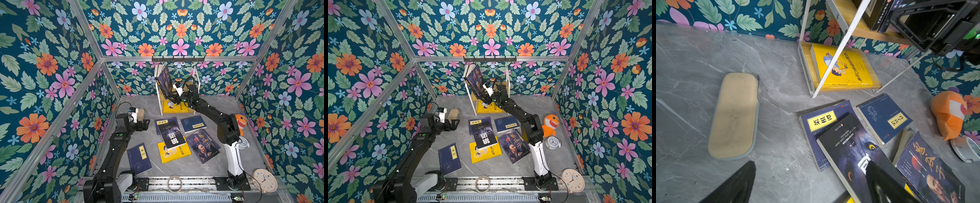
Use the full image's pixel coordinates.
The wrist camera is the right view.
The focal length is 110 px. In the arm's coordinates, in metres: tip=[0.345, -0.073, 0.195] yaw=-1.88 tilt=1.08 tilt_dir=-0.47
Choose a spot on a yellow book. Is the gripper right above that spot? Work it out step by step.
Yellow book: at (841, 67)
Going straight down, the gripper lands at: (784, 178)
Error right in the picture ~ 0.150 m
Error up in the picture ~ 0.301 m
Picture right, in the arm's axes = (cos(yaw), sin(yaw)) = (cos(-1.88), sin(-1.88)) = (-0.304, -0.953)
Picture up, in the arm's axes = (-sin(yaw), cos(yaw)) = (0.953, -0.304)
Move = error right * picture right + error up * picture up = 0.150 * (-0.304, -0.953) + 0.301 * (0.953, -0.304) = (0.241, -0.234) m
New position = tip + move = (0.345, -0.073) + (0.241, -0.234) = (0.586, -0.307) m
Distance to move = sqrt(0.241**2 + (-0.234)**2) = 0.336 m
Lined up (within 0.02 m)? 0.336 >= 0.02, so no
